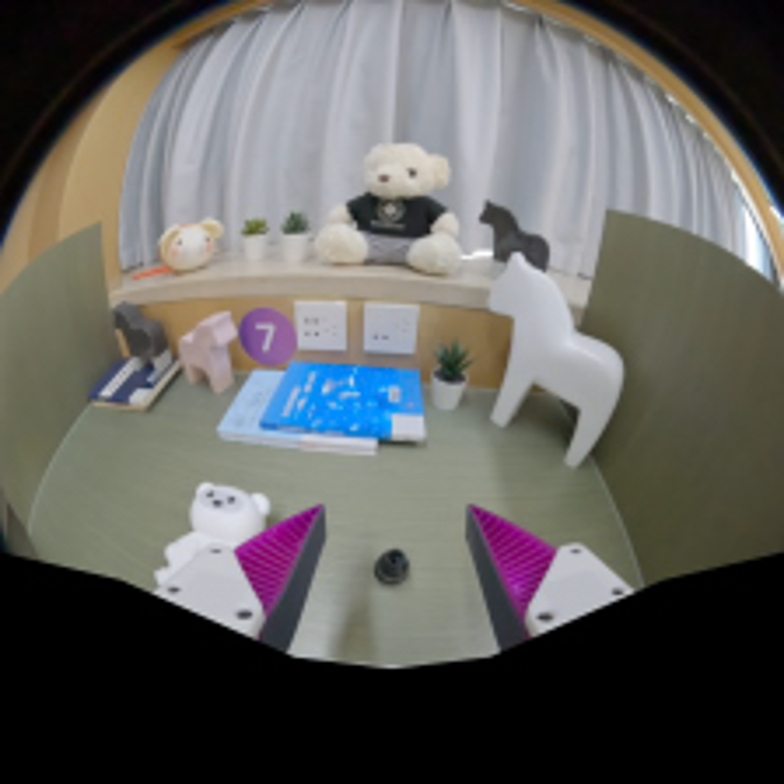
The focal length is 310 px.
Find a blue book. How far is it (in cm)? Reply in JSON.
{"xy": [386, 404], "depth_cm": 46.0}
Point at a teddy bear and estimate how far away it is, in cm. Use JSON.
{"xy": [397, 222], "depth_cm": 46.6}
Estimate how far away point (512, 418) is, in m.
0.499
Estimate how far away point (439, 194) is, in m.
0.701
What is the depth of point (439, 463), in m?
0.408
